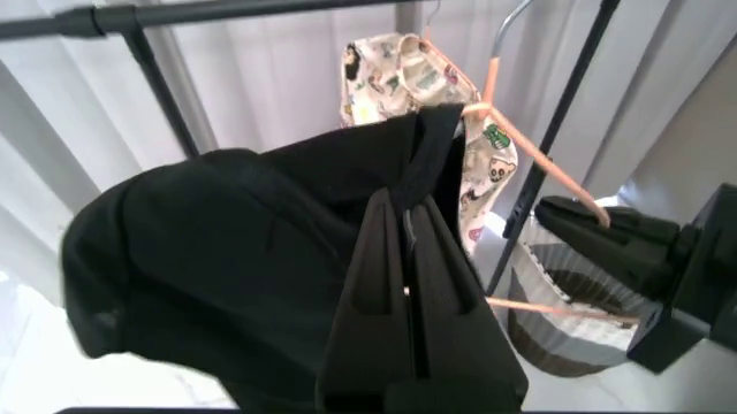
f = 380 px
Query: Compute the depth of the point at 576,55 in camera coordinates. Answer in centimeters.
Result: 110.2 centimeters or so.
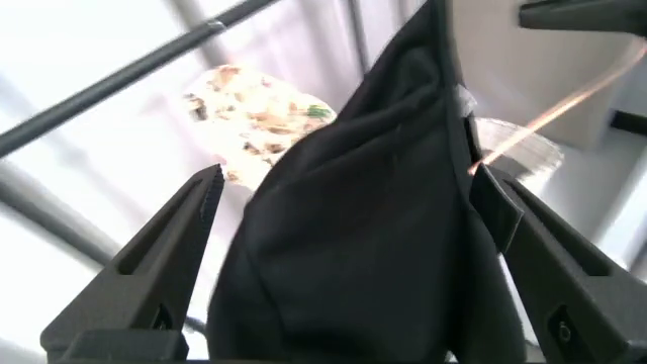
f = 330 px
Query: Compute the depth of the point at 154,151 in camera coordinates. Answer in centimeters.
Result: 99.2 centimeters or so.
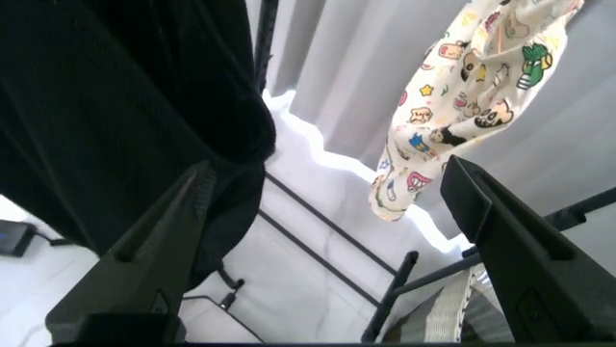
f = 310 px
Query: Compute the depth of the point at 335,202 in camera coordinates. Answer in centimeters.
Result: 128.0 centimeters or so.
